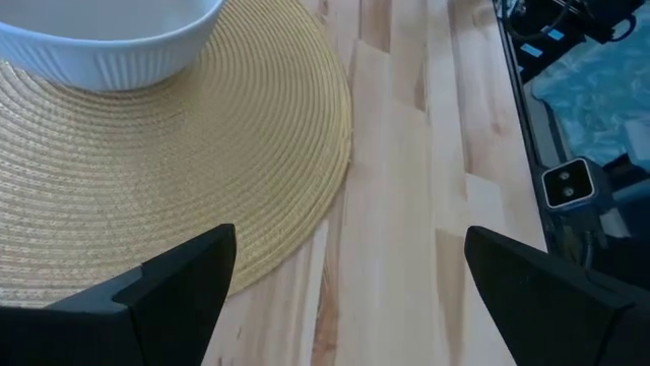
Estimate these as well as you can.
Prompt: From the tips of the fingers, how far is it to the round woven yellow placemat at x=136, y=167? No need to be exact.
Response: About 16 cm

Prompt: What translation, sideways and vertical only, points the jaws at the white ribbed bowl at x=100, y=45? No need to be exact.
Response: Left 12 cm, up 7 cm

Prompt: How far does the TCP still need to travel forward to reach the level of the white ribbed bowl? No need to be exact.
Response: About 7 cm

